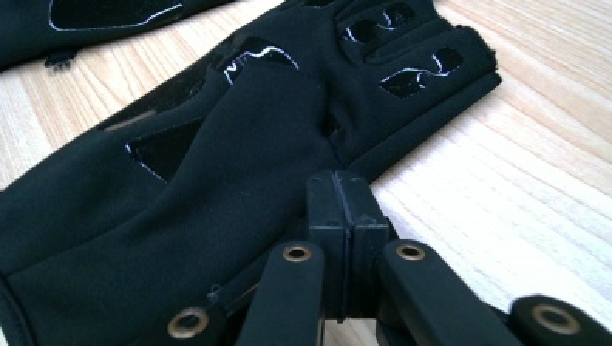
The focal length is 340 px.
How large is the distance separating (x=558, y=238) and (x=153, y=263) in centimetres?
12.2

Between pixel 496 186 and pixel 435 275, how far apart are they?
6.9 cm

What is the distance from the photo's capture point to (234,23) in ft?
0.55

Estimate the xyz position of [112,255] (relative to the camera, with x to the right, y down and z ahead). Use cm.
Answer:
(-5.5, 2.4, 9.5)

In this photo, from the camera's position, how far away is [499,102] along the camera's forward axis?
0.13 m

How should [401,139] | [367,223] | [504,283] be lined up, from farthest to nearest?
[401,139]
[504,283]
[367,223]

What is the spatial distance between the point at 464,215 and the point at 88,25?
0.651 ft

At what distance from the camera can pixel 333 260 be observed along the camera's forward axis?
0.07 metres

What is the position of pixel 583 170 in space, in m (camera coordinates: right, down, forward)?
(0.093, -0.001, 0.112)

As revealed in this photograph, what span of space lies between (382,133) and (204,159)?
0.06m

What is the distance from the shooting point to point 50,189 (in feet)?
0.33

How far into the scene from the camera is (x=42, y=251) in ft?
0.32

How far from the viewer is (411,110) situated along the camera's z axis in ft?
0.41

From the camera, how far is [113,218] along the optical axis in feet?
0.33

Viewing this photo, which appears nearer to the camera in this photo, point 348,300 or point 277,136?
point 348,300

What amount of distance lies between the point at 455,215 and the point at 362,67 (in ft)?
0.22

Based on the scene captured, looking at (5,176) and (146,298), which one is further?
(5,176)

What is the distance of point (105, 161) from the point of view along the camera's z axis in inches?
4.23

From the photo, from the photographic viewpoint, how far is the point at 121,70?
163mm

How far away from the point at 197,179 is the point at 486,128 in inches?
4.07

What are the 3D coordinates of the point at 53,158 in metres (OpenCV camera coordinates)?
(-0.086, -0.005, 0.113)

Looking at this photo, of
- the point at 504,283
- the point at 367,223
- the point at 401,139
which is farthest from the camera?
the point at 401,139
